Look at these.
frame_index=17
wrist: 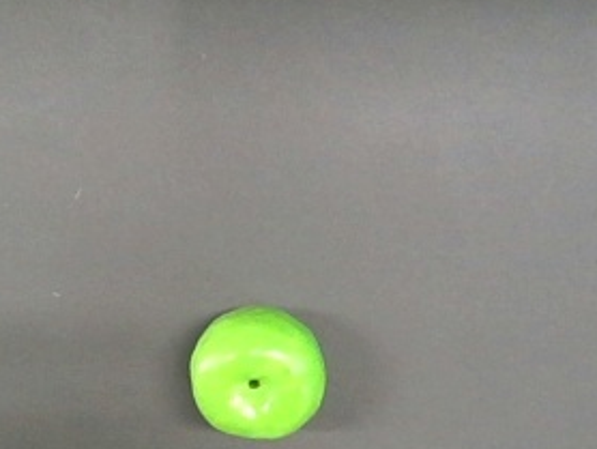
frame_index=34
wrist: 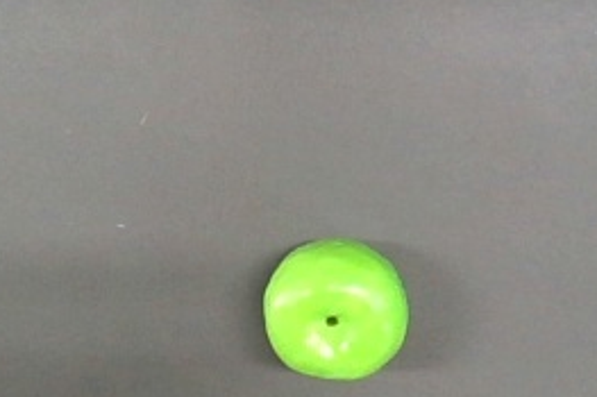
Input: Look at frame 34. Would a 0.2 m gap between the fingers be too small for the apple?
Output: nope
